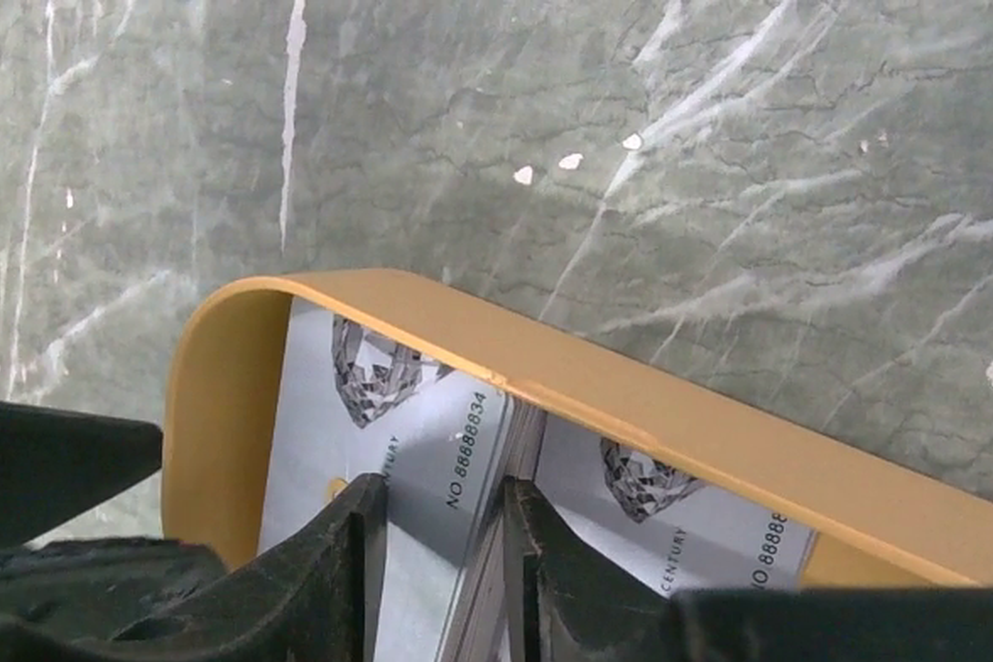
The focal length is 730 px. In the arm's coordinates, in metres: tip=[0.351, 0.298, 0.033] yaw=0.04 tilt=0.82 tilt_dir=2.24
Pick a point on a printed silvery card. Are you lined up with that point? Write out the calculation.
Printed silvery card: at (390, 414)
Where the gripper would land if lowered straight down: (447, 493)
Offset right in the picture ≈ -0.009 m
Offset up in the picture ≈ 0.016 m
Picture right, in the arm's axes = (cos(yaw), sin(yaw)) = (cos(0.04), sin(0.04)) = (0.999, 0.040)
Picture up, in the arm's axes = (-sin(yaw), cos(yaw)) = (-0.040, 0.999)
Move = offset right · picture right + offset up · picture up = -0.009 · (0.999, 0.040) + 0.016 · (-0.040, 0.999) = (-0.010, 0.016) m
New position = tip + move = (0.351, 0.298) + (-0.010, 0.016) = (0.341, 0.314) m
Distance to move = √((-0.010)² + 0.016²) = 0.019 m
Lined up (within 0.02 m)? 0.019 < 0.02, so yes
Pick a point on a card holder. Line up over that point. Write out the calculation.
Card holder: at (907, 532)
Where the gripper would land if lowered straight down: (447, 493)
Offset right in the picture ≈ 0.081 m
Offset up in the picture ≈ 0.012 m (measured parallel to the ground, though from here the point appears below the landing spot)
Picture right, in the arm's axes = (cos(yaw), sin(yaw)) = (cos(0.04), sin(0.04)) = (0.999, 0.040)
Picture up, in the arm's axes = (-sin(yaw), cos(yaw)) = (-0.040, 0.999)
Move = offset right · picture right + offset up · picture up = 0.081 · (0.999, 0.040) + 0.012 · (-0.040, 0.999) = (0.080, 0.015) m
New position = tip + move = (0.351, 0.298) + (0.080, 0.015) = (0.431, 0.313) m
Distance to move = √(0.080² + 0.015²) = 0.081 m
Lined up before moving (within 0.02 m)? 0.081 ≥ 0.02, so no
